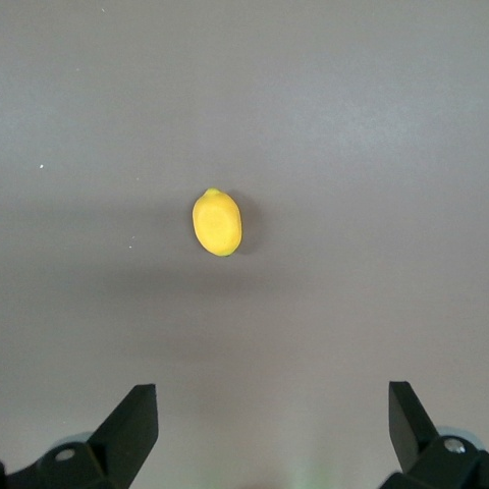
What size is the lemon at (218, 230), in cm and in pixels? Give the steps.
True size ≈ 9.1 cm
Opposite edges: (212, 187), (222, 256)
Size in the image = √((222 − 212)² + (256 − 187)²) = 70 px
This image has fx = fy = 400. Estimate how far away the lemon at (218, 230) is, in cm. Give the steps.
Distance from the camera = focal length × true size ÷ size in the image = 400 × 9.1 ÷ 70 = 52.0 cm
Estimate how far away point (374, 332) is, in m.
0.595
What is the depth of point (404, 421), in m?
0.125
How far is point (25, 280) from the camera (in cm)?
57.0
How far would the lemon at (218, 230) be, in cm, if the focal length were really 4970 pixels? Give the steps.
Distance from the camera = focal length × true size ÷ size in the image = 4970 × 9.1 ÷ 70 = 646.1 cm
